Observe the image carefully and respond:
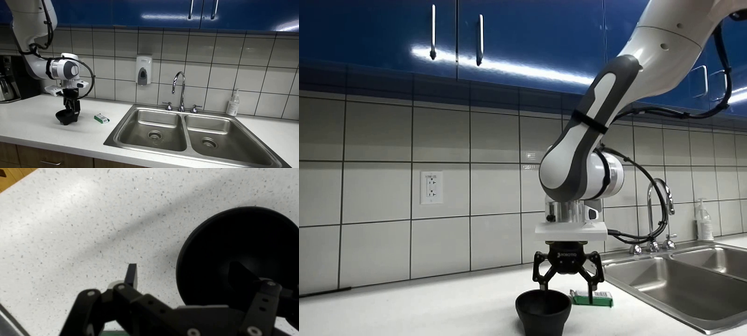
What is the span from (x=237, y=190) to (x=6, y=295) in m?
0.336

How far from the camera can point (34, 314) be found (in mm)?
250

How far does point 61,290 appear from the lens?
239 mm

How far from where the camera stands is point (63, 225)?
0.702 feet

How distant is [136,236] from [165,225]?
0.040 m

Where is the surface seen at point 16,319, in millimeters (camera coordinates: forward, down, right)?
(252, 99, -197)

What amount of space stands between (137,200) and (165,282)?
0.114 metres

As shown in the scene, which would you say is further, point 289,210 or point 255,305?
point 289,210

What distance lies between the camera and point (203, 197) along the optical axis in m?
0.206

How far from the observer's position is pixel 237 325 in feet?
0.272

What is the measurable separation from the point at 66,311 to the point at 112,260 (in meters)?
0.107

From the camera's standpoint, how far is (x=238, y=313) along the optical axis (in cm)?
9.0

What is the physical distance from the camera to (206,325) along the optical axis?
0.274 ft

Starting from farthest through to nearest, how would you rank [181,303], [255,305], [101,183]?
[181,303], [101,183], [255,305]

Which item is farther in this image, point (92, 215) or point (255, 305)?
point (92, 215)

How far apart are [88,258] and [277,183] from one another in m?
0.248

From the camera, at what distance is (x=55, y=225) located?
0.214 meters

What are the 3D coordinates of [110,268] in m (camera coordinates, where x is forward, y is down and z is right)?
(0.231, 0.021, -0.054)

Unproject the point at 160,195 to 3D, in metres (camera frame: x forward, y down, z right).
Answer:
(0.205, -0.068, 0.011)

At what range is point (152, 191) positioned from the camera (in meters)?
0.203

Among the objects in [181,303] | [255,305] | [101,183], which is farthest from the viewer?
[181,303]

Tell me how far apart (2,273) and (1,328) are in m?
0.090

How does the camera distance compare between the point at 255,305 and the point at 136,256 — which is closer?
the point at 255,305
